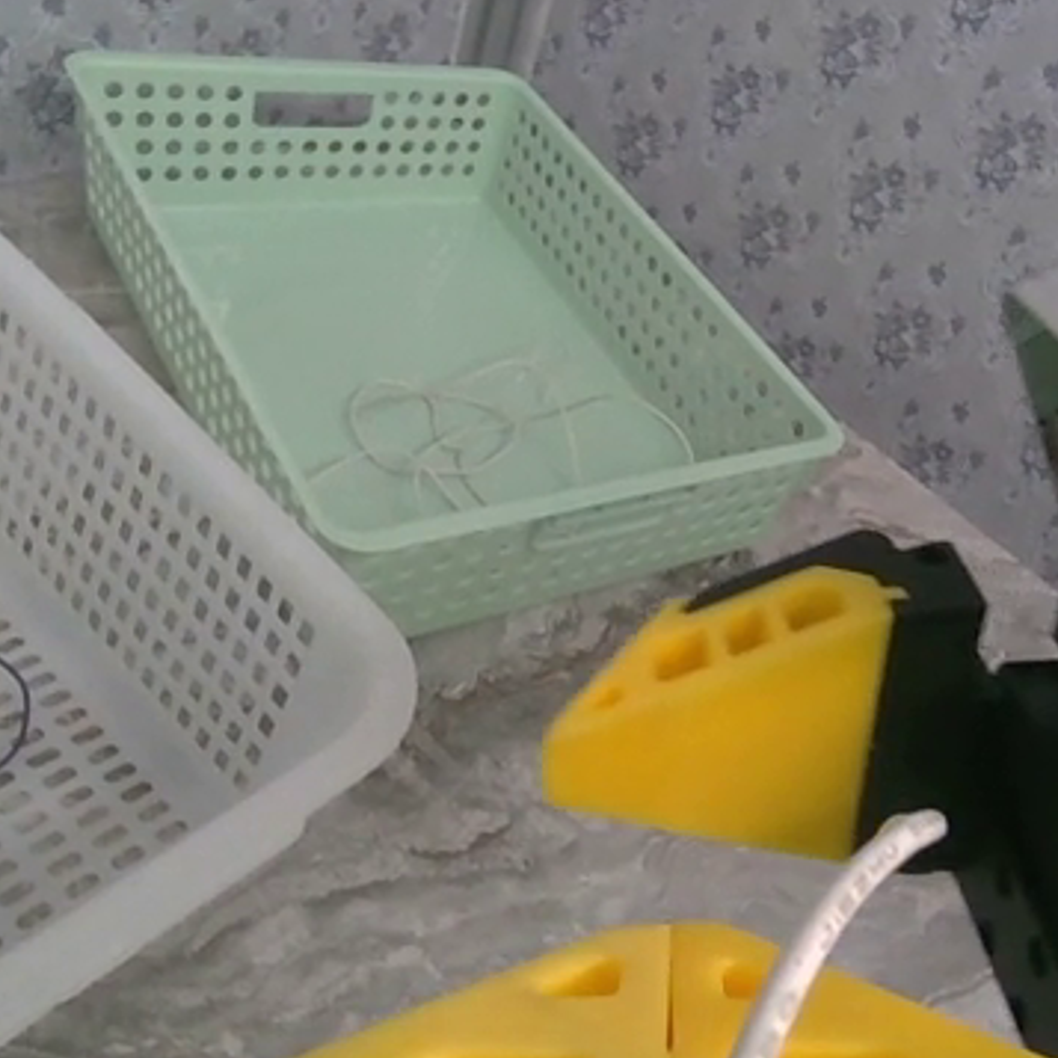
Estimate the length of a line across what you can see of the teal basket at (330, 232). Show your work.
Actual span ≈ 35.2 cm
Edge pixels: (186, 58), (656, 571)
Span in the image = √((656 − 186)² + (571 − 58)²) = 696 px
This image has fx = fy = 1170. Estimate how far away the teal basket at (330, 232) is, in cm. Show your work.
Distance from the camera = focal length × actual span / span in the image = 1170 × 35.2 / 696 = 59.2 cm
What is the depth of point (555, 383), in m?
0.627
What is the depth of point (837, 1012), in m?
0.074
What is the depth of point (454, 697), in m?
0.469
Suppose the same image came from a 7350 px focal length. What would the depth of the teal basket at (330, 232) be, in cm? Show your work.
Distance from the camera = focal length × actual span / span in the image = 7350 × 35.2 / 696 = 371.7 cm
